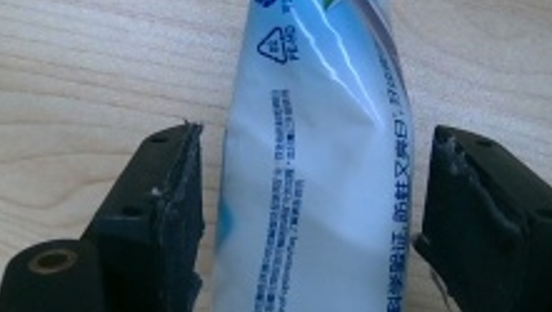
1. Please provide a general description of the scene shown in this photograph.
A glossy white and light blue tube or packet with dark blue printed text lies on a pale, wood-grained surface. Two black gripper fingers with worn inner edges are positioned on either side of it.
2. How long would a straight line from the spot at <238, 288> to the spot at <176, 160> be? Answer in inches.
0.9 in
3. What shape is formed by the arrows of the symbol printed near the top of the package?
The arrows form a triangle.
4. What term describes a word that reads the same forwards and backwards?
A palindrome
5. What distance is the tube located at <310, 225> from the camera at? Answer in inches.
3.2 in
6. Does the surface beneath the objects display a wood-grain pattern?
Yes, the surface displays a wood-grain pattern.
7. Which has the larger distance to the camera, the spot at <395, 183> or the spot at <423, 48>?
The spot at <423, 48>
